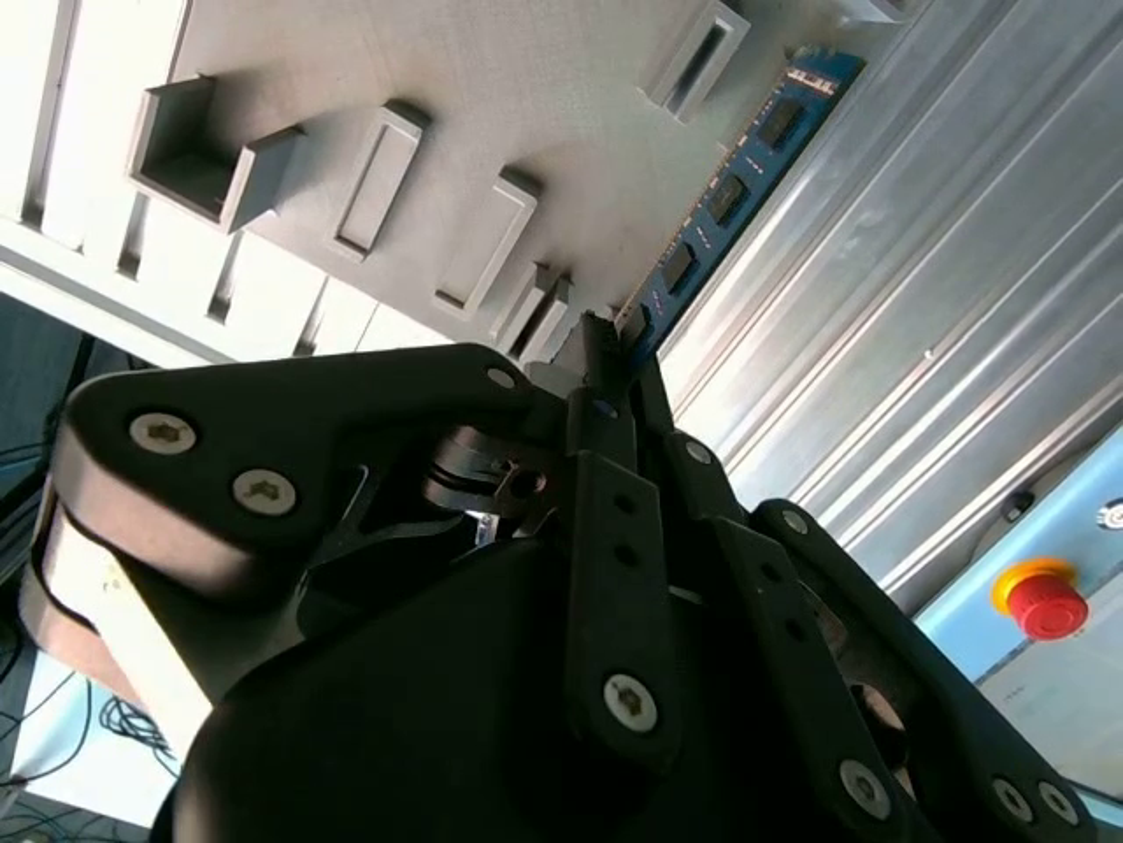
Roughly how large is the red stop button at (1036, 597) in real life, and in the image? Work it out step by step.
Real size ≈ 3.6 cm
Edge pixels: (1023, 560), (1052, 639)
Size in the image = sqrt((1052 - 1023)^2 + (639 - 560)^2) = 84 px
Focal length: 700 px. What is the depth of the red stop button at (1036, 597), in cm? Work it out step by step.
Distance from the camera = focal length * real size / size in the image = 700 * 3.6 / 84 = 30.0 cm
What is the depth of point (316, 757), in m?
0.056
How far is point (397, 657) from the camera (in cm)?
6.7
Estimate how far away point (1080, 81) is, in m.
0.242
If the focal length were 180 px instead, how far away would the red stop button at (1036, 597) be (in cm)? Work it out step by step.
Distance from the camera = focal length * real size / size in the image = 180 * 3.6 / 84 = 7.7 cm
